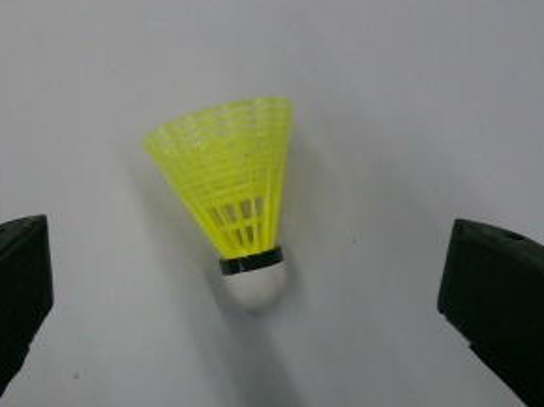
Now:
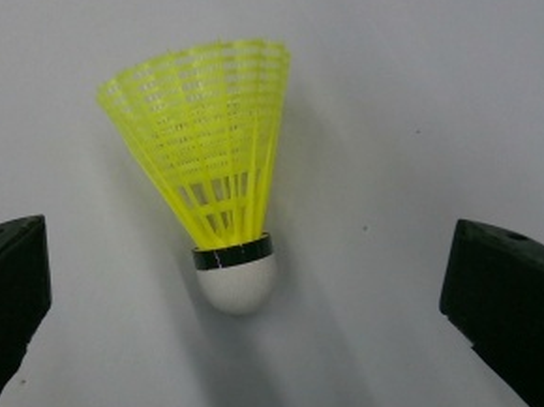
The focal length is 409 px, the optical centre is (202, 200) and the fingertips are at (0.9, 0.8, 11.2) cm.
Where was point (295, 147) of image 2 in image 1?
[296, 177]
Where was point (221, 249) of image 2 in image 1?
[244, 257]
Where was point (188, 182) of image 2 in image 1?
[219, 205]
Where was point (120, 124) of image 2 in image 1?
[164, 161]
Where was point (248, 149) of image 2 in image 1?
[265, 178]
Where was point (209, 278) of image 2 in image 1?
[233, 281]
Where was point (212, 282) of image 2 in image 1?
[236, 284]
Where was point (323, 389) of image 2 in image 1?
[328, 373]
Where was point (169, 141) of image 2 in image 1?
[205, 173]
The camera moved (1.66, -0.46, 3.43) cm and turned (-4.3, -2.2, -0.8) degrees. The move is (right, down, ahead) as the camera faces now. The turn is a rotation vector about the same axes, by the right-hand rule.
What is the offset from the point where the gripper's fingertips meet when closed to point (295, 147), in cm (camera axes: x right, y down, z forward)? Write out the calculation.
Same point in image 1: (296, 177)
Lens distortion: small
With the camera's turn undone = (296, 177) rotated by (4.3, 2.2, 0.8) degrees = (314, 147)
Parallax in x = 314 - 295 = 19 px
Pixels from centre = 314 - 202 = 112 px
Depth = (focal length * move right - pixels from centre * move ahead) / parallax = (409 * 1.66 - 112 * 3.43) / 19 = (678.94 - 384.16) / 19 = 294.78 / 19 = 15.5 cm
Right of the camera = (x - centre x) * depth / focal length = (295 - 202) * 15.5 / 409 = 3.5 cm
Down from the camera = (y - centre y) * depth / focal length = (147 - 200) * 15.5 / 409 = -2.0 cm
Offset = (right, down, depth) - fingertips = (3.5, -2.0, 15.5) - (0.9, 0.8, 11.2) = (2.6, -2.8, 4.3) cm
Between the fingers? no
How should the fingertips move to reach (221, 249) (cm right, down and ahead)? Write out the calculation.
Same point in image 1: (244, 257)
Lens distortion: small
With the camera's turn undone = (244, 257) rotated by (4.3, 2.2, 0.8) degrees = (259, 227)
Parallax in x = 259 - 221 = 38 px
Pixels from centre = 259 - 202 = 57 px
Depth = (focal length * move right - pixels from centre * move ahead) / parallax = (409 * 1.66 - 57 * 3.43) / 38 = (678.94 - 195.51) / 38 = 483.43 / 38 = 12.7 cm
Right of the camera = (x - centre x) * depth / focal length = (221 - 202) * 12.7 / 409 = 0.6 cm
Down from the camera = (y - centre y) * depth / focal length = (249 - 200) * 12.7 / 409 = 1.5 cm
Offset = (right, down, depth) - fingertips = (0.6, 1.5, 12.7) - (0.9, 0.8, 11.2) = (-0.3, 0.7, 1.5) cm
Between the fingers? maybe
